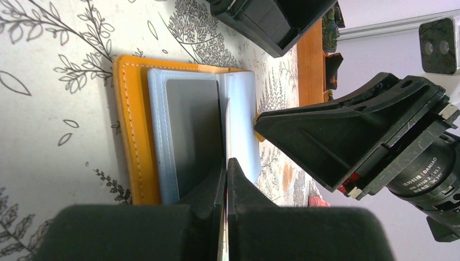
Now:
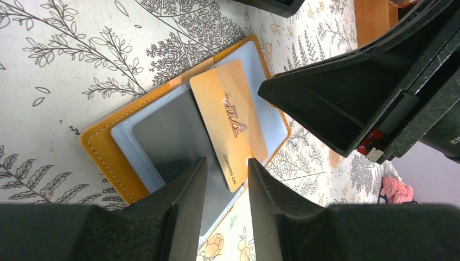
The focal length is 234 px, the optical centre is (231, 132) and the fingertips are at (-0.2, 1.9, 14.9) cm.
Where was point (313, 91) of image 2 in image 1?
[308, 133]
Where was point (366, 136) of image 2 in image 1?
[349, 176]
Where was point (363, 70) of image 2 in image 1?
[347, 122]
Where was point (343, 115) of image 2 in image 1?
[333, 157]
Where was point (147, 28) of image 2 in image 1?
[171, 53]
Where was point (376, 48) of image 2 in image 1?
[366, 109]
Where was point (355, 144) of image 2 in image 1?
[341, 182]
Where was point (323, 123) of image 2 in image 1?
[312, 161]
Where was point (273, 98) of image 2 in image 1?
[269, 134]
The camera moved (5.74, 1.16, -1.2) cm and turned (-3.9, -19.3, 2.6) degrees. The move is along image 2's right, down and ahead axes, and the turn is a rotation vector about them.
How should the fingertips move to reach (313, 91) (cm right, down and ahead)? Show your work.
Same point in image 1: (308, 133)
Lens distortion: small
Without the rotation = (308, 133) rotated by (3.9, 19.3, -2.6) degrees = (411, 109)
Shift in x = 411 - 313 = 98 px
Pixels from centre = 411 - 231 = 180 px
Depth = (focal length · move right - pixels from centre · move ahead) / shift = (234 · 5.74 - 180 · (-1.2)) / 98 = (1343.16 - (-216)) / 98 = 1559.16 / 98 = 15.9 cm
Right of the camera = (x - centre x) · depth / focal length = (313 - 231) · 15.9 / 234 = 5.6 cm
Down from the camera = (y - centre y) · depth / focal length = (91 - 132) · 15.9 / 234 = -2.8 cm
Offset = (right, down, depth) - fingertips = (5.6, -2.8, 15.9) - (-0.2, 1.9, 14.9) = (5.8, -4.7, 1.0) cm
Between the fingers? no
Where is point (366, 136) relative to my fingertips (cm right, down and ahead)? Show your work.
Same point in image 1: (349, 176)
Lens distortion: small
Without the rotation = (349, 176) rotated by (3.9, 19.3, -2.6) degrees = (474, 161)
Shift in x = 474 - 366 = 108 px
Pixels from centre = 474 - 231 = 243 px
Depth = (focal length · move right - pixels from centre · move ahead) / shift = (234 · 5.74 - 243 · (-1.2)) / 108 = (1343.16 - (-291.6)) / 108 = 1634.76 / 108 = 15.1 cm
Right of the camera = (x - centre x) · depth / focal length = (366 - 231) · 15.1 / 234 = 8.7 cm
Down from the camera = (y - centre y) · depth / focal length = (136 - 132) · 15.1 / 234 = 0.3 cm
Offset = (right, down, depth) - fingertips = (8.7, 0.3, 15.1) - (-0.2, 1.9, 14.9) = (8.9, -1.6, 0.2) cm
Between the fingers? no
